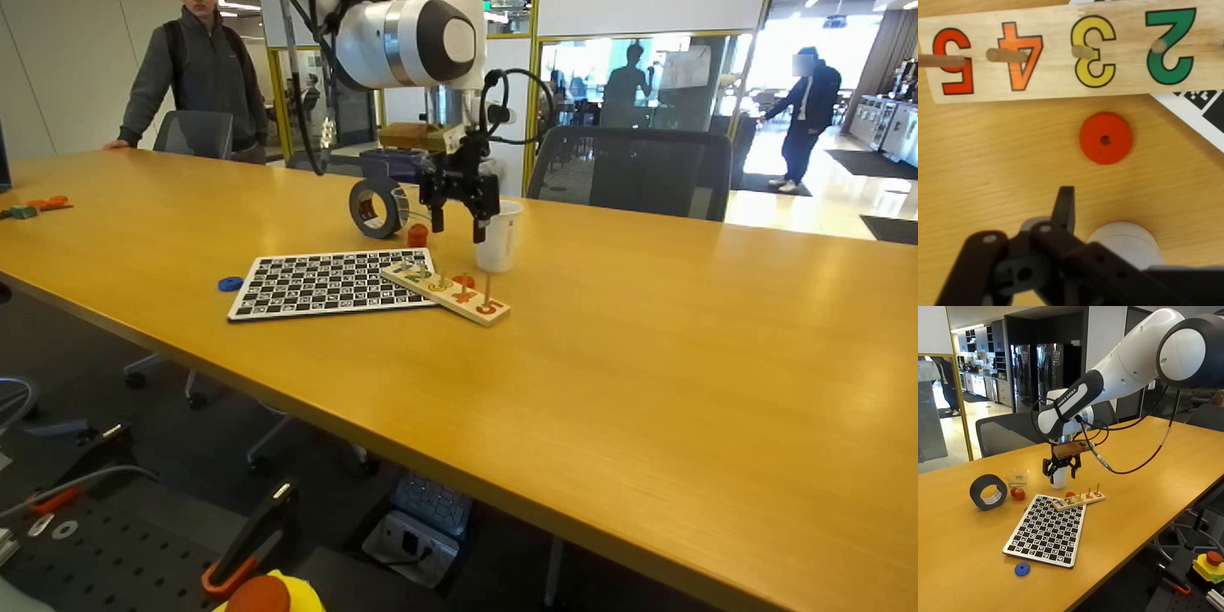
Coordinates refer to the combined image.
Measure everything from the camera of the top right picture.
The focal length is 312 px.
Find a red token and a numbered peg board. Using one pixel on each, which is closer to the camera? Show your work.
Red token: pixel (1105, 129), depth ≈ 21.1 cm
Numbered peg board: pixel (1125, 51), depth ≈ 18.4 cm
Comparison: 18.4 < 21.1
Closer to the camera: numbered peg board
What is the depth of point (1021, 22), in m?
0.19
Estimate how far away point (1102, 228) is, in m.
0.24
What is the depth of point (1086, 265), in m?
0.09
